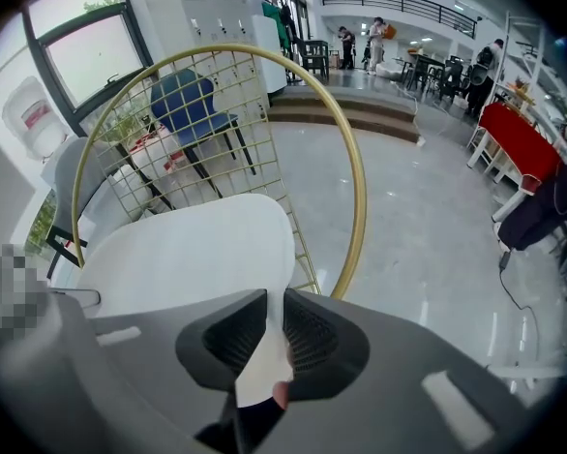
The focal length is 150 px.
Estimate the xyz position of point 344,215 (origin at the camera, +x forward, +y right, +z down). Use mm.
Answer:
(733, 320, -59)

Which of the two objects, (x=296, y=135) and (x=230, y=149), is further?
(x=296, y=135)

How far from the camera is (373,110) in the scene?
3.892 ft

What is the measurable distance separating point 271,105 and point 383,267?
2.122m

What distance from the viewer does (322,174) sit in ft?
2.996

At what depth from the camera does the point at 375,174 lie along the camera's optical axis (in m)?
0.853

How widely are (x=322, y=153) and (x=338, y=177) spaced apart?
0.978 ft

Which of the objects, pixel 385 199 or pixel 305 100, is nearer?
pixel 385 199

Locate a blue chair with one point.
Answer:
[190,103]

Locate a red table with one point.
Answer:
(519, 136)

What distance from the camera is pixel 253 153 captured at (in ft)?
3.856

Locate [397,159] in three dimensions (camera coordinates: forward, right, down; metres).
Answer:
(0.912, 0.885, -0.513)

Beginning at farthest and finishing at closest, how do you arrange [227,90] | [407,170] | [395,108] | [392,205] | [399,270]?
[395,108]
[227,90]
[407,170]
[392,205]
[399,270]

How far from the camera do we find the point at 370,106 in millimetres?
1169

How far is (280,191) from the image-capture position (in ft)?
2.965

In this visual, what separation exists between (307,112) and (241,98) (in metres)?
0.702

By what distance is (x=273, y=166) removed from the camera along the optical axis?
102.9 cm

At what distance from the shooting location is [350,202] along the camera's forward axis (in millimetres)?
767

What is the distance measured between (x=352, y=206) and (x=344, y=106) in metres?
1.374
